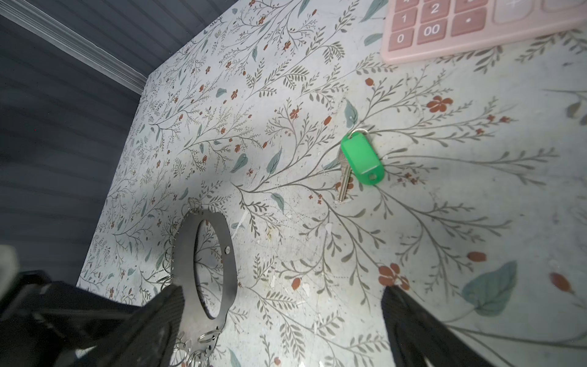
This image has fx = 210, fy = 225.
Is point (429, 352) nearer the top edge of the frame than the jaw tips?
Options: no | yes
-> no
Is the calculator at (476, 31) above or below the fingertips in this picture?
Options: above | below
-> above
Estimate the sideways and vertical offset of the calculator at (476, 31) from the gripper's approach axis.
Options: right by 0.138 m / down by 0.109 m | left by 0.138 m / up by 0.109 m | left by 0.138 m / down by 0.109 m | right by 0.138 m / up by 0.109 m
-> right by 0.138 m / up by 0.109 m
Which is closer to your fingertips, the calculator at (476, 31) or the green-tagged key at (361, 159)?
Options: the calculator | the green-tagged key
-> the green-tagged key
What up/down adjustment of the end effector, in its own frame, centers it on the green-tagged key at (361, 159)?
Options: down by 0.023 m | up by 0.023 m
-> up by 0.023 m
